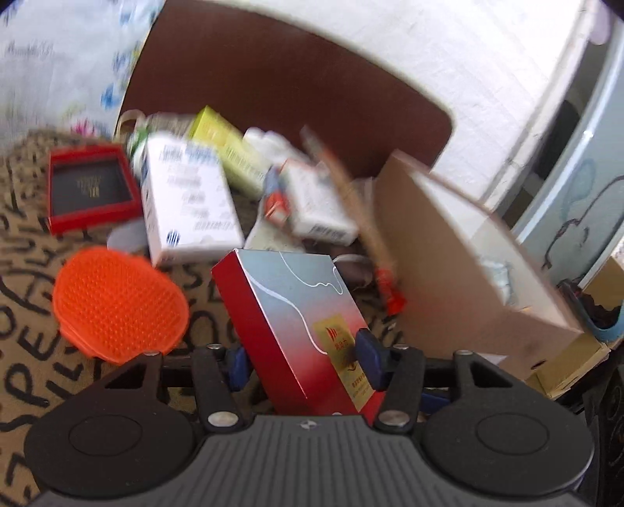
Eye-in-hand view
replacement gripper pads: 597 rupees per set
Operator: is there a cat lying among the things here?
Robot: no, there's no cat
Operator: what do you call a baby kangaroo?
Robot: a baby kangaroo is called a joey.
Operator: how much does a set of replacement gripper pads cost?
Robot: a set costs 597 rupees.
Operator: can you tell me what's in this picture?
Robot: a black gripper is in front of a red and grey box, with a cluttered pile of small boxes, an orange bumpy object and an open carton around it.
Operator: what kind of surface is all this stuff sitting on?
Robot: it's sitting on a brown fabric printed with black lettering.
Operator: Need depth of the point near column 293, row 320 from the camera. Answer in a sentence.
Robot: It's 12.1 centimetres away.
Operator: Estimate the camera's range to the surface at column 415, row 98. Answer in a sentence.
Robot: The surface at column 415, row 98 sits about 35.5 centimetres away.
